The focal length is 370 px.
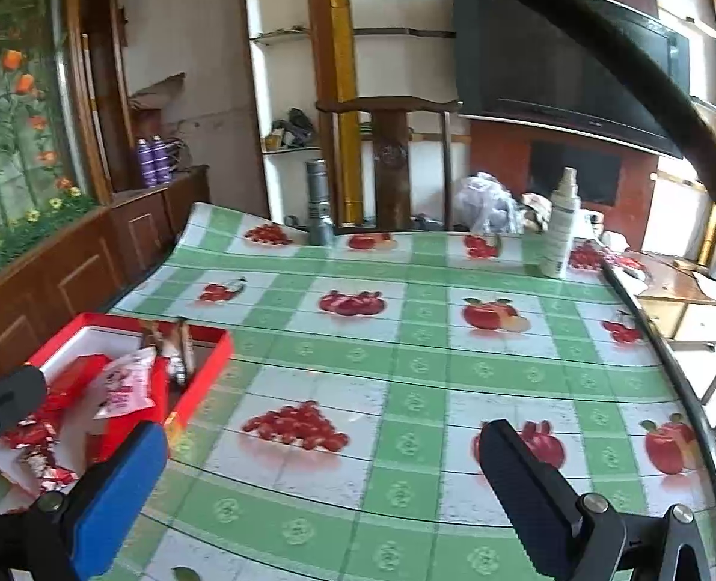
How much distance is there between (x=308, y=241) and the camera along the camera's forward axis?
669mm

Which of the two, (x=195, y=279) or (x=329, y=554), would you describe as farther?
(x=195, y=279)

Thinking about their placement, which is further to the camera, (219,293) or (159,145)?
(159,145)

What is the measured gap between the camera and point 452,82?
136.0cm

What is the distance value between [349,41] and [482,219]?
0.915 metres

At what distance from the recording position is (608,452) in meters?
0.257

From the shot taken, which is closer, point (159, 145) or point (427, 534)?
point (427, 534)

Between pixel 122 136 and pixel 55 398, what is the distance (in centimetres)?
148.5

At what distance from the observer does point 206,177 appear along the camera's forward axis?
1683mm

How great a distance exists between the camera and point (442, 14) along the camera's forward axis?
1.213 metres

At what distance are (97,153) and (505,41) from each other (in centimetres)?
165.2

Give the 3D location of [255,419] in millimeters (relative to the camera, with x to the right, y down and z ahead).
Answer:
(-92, 117, 311)

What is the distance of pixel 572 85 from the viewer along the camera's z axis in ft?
3.879

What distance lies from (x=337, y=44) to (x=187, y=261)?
1187 millimetres

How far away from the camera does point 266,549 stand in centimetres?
20.4

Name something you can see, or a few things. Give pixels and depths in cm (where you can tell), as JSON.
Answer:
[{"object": "black cable", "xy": [686, 121]}, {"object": "box", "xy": [205, 372], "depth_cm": 33.5}]

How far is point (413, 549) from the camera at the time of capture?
20.6 cm

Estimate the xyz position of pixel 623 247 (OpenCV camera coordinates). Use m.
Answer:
(1.354, -0.245, 1.517)
